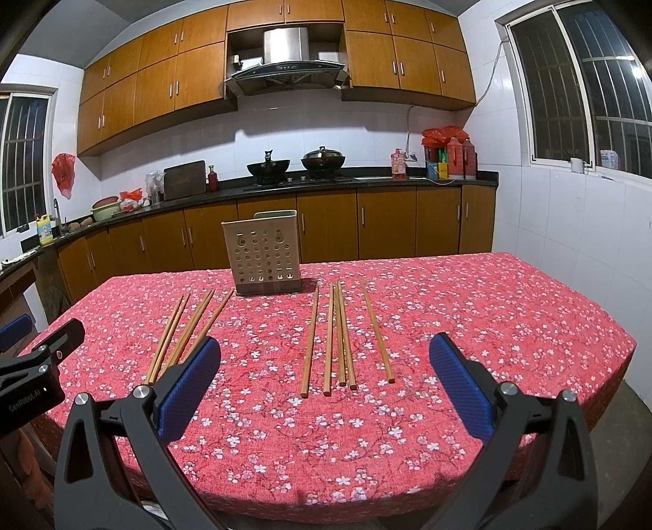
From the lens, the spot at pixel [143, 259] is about 5.1 ft away.
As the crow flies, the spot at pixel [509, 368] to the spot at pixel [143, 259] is 6.8 ft.
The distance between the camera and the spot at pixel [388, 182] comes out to 5.1 ft.
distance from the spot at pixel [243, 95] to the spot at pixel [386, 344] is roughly 7.3 ft
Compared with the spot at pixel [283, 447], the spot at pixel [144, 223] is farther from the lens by 4.2 ft.
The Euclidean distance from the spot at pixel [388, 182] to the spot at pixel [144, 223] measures 5.7 ft.
